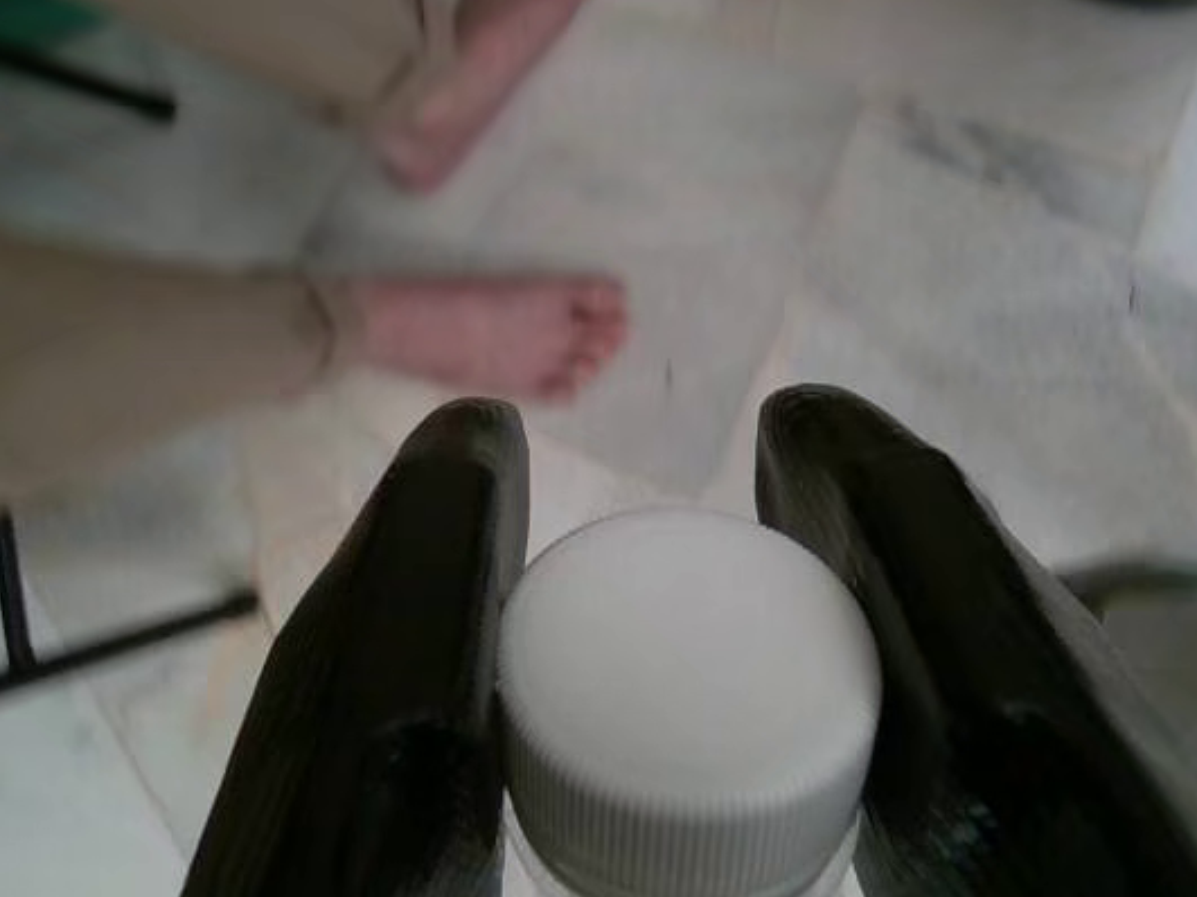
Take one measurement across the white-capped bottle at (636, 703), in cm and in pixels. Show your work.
Actual size ≈ 2.6 cm
Endpoints: (501, 703), (880, 703)
Size in the image = 880 − 501 = 379 px
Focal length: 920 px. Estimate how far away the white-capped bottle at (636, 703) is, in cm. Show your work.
Distance = focal length × actual size ÷ size in the image = 920 × 2.6 ÷ 379 = 6.3 cm
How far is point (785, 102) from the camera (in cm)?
66.4
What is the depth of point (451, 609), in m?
0.062
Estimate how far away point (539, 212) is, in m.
0.690
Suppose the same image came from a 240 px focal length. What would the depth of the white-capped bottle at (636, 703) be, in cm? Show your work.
Distance = focal length × actual size ÷ size in the image = 240 × 2.6 ÷ 379 = 1.6 cm
